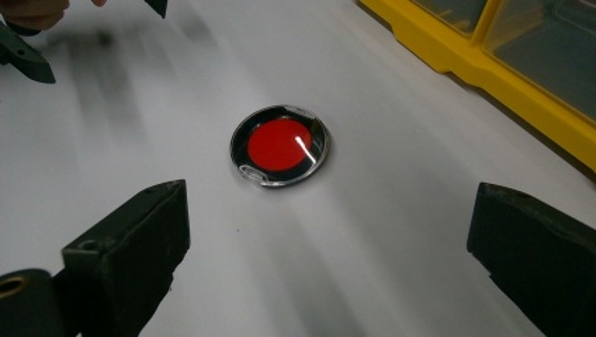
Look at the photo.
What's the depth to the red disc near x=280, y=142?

192 millimeters.

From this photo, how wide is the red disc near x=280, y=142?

Looks like 39 millimeters.

